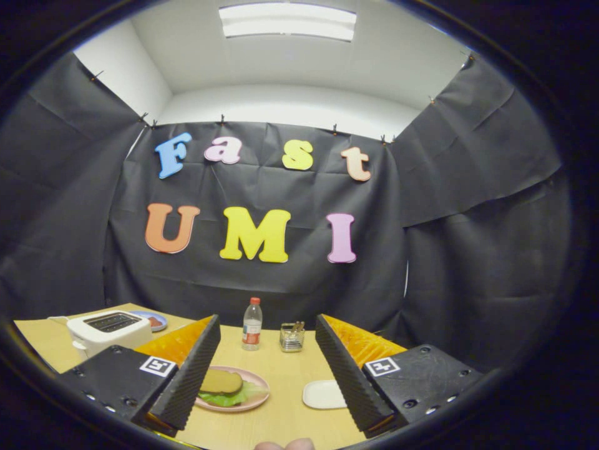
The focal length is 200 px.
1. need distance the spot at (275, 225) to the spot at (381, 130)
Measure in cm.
128.4
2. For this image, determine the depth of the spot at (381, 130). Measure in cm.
141.7
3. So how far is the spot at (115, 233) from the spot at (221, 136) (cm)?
96.9
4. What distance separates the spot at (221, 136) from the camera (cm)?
113.3
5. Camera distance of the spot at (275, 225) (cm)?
106.5
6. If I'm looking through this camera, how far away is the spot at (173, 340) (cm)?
8.3
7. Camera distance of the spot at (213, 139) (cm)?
111.5
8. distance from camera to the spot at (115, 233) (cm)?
77.0
